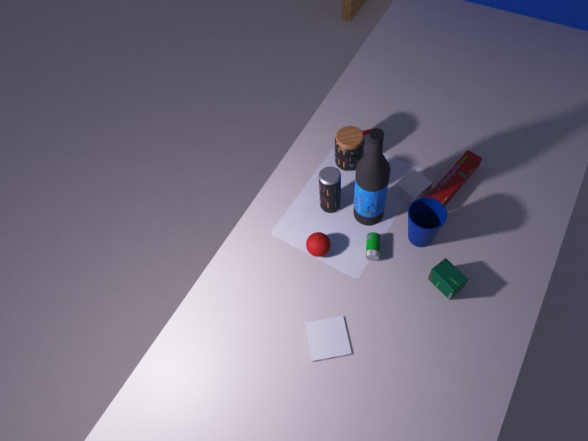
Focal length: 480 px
Q: I'd like the distance from the camera to the battery near (x=373, y=246).
A: 1.14 m
Q: Say the depth of the box near (x=413, y=186).
A: 1.22 m
Q: Find the distance between the spot at (x=304, y=166) and the camera.
A: 1.32 m
